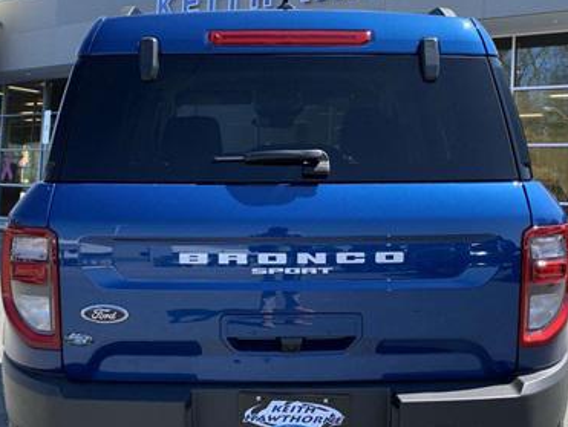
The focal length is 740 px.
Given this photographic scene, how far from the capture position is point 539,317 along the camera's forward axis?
2548 millimetres

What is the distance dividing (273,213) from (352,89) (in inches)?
23.9

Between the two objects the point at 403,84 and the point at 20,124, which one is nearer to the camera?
the point at 403,84

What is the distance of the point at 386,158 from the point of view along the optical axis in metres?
2.63

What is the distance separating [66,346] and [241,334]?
0.59 meters

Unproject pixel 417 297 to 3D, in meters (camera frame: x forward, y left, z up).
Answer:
(2.45, -0.44, -0.28)

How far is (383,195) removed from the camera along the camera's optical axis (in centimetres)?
252

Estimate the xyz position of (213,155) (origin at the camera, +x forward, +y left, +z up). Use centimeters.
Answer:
(262, 25, 21)

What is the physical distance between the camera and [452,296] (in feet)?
8.07

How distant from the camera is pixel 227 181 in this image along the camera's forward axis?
256cm

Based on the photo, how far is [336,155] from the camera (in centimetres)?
262

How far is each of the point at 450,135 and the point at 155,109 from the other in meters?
1.08

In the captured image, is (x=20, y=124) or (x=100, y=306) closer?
(x=100, y=306)

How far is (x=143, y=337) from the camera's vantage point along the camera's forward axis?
246 cm

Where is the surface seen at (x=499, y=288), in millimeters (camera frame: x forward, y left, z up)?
(2479, -724, -251)

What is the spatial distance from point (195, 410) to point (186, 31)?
1.37m

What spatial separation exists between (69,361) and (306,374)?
794mm

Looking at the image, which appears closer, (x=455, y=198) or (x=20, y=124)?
(x=455, y=198)

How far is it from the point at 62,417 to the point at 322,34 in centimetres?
162

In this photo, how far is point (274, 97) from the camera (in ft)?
9.07

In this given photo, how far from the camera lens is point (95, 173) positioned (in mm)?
2588
